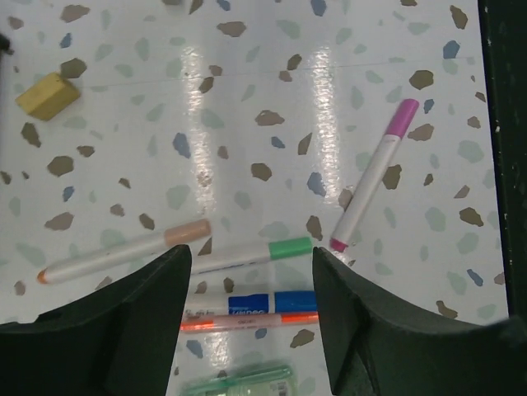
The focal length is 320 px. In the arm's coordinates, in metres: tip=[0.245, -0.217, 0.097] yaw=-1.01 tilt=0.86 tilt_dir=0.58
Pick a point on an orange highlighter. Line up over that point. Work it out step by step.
Orange highlighter: at (226, 322)
Going straight down, the gripper lands at: (257, 235)
Offset right in the picture ≈ -0.022 m
Offset up in the picture ≈ -0.061 m
Picture right, in the arm's axes = (cos(yaw), sin(yaw)) = (cos(-1.01), sin(-1.01)) = (0.532, -0.847)
Picture up, in the arm's axes = (-sin(yaw), cos(yaw)) = (0.847, 0.532)
Move = offset right × picture right + offset up × picture up = -0.022 × (0.532, -0.847) + (-0.061) × (0.847, 0.532) = (-0.063, -0.014) m
Goal = tip + move = (0.245, -0.217) + (-0.063, -0.014) = (0.182, -0.231) m
Distance to move = √((-0.063)² + (-0.014)²) = 0.065 m
Lined up already (within 0.02 m)? 0.065 ≥ 0.02, so no
